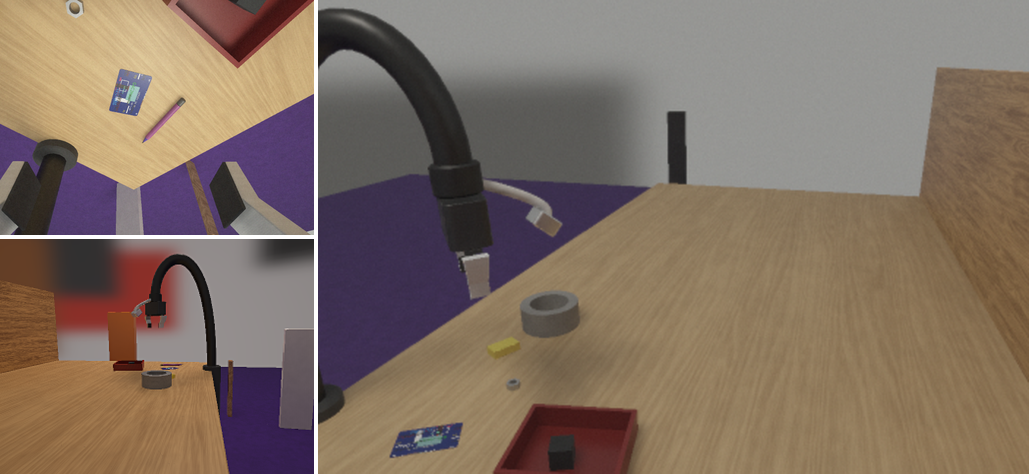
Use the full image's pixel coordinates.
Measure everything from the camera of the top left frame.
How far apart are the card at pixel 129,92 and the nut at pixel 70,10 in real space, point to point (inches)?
About 5.7 inches.

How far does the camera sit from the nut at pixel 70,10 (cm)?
About 22.4 centimeters.

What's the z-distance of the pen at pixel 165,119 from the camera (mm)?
About 360 millimeters.

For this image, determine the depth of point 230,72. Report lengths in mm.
About 327 millimeters.

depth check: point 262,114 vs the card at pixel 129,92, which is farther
Point 262,114.

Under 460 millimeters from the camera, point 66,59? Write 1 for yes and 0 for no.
1

